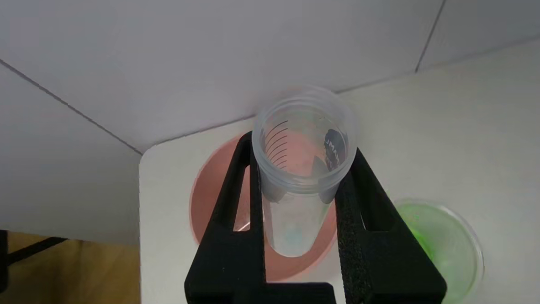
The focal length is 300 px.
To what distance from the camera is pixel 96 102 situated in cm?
30.8

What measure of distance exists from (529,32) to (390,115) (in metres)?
0.204

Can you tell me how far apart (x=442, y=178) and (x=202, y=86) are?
0.289m

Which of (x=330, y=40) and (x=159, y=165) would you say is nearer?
(x=330, y=40)

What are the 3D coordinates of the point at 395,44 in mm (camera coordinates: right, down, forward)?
(142, -122, 332)

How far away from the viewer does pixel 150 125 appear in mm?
371

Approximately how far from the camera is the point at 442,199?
12.76 inches

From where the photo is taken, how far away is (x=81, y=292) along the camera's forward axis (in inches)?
45.97

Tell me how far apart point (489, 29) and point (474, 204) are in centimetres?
20.7

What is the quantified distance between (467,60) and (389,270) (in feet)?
1.350

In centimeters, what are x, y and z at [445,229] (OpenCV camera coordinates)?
(18.8, 8.3, 31.3)

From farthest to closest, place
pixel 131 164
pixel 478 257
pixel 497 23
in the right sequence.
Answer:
pixel 131 164
pixel 497 23
pixel 478 257

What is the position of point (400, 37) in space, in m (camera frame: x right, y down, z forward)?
(0.144, -0.126, 0.324)

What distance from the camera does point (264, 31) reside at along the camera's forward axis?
0.899 feet

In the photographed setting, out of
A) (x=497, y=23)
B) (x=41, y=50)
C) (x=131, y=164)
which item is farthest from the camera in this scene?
(x=131, y=164)

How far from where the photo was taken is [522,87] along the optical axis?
35.1 centimetres

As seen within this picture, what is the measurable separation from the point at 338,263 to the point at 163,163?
0.852 feet

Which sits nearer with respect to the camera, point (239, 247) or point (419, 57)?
point (239, 247)

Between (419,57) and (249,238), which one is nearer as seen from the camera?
(249,238)

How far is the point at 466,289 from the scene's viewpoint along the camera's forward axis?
0.954 ft

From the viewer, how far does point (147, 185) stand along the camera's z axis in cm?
39.9

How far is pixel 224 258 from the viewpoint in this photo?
7.2cm

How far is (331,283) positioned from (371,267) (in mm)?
277
